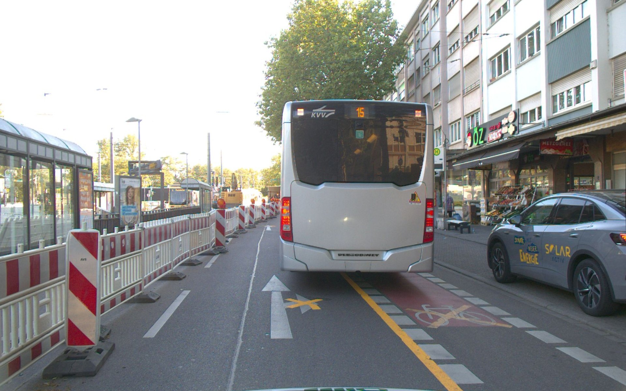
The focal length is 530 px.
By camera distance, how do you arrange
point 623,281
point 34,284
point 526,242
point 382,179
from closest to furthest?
point 34,284 < point 623,281 < point 382,179 < point 526,242

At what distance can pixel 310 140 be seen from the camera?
8194 mm

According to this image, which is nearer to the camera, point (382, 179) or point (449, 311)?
point (449, 311)

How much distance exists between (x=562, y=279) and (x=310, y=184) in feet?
13.1

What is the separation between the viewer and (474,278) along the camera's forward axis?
10.4 metres

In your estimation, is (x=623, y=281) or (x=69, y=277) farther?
(x=623, y=281)

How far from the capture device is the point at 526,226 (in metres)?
8.86

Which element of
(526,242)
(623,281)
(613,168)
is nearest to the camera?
(623,281)

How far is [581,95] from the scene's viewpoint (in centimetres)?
1871

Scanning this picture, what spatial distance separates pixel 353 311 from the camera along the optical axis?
730 cm

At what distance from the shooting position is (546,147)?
1843cm

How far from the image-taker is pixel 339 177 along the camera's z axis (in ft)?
26.8

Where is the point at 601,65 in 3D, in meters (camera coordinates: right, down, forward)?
(9.29, -3.95, 17.29)

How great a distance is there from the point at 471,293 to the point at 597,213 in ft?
7.78

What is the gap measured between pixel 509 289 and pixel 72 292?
23.1ft

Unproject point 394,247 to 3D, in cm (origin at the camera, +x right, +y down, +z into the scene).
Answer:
(119, 82, 819)

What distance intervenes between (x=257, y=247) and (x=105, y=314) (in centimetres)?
1157

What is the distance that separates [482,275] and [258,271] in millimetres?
4598

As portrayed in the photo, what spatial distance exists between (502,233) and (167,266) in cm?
615

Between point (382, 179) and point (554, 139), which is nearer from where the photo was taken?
point (382, 179)

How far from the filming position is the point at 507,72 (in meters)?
25.4

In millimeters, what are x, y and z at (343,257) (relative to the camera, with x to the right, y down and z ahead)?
(393, 971, 8196)

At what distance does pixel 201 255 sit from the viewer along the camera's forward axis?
14.2 m
